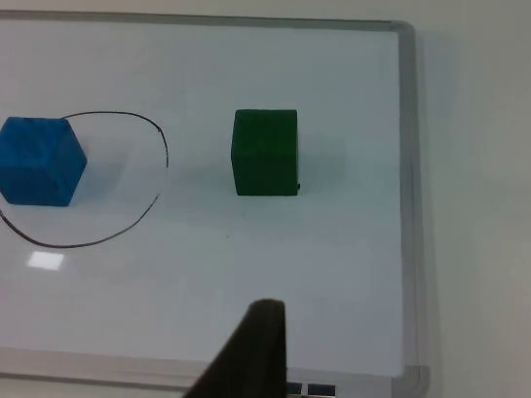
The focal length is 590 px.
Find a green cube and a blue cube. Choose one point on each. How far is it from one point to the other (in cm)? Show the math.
Green cube: at (265, 151), depth ≈ 43.2 cm
Blue cube: at (39, 161), depth ≈ 43.3 cm
Difference in the image plane ≈ 16.3 cm
Depth difference = 43.3 - 43.2 = 0.1 cm
Distance = √(difference in the image plane² + depth difference²) = √(16.3² + 0.1²) = 16.3 cm
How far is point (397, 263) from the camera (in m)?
0.427
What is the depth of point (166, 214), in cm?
46.2
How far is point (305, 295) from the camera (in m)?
0.413
